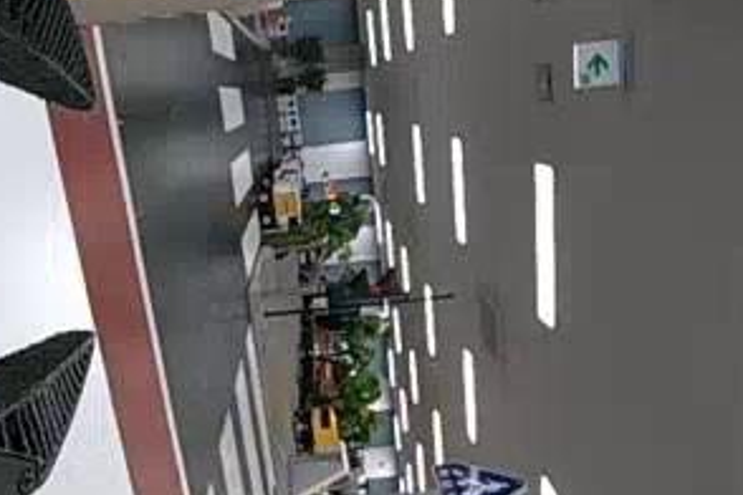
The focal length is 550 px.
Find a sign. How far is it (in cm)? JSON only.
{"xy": [478, 491], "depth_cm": 310.5}
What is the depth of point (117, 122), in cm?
303.3
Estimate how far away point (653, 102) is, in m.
2.655
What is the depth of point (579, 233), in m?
3.593
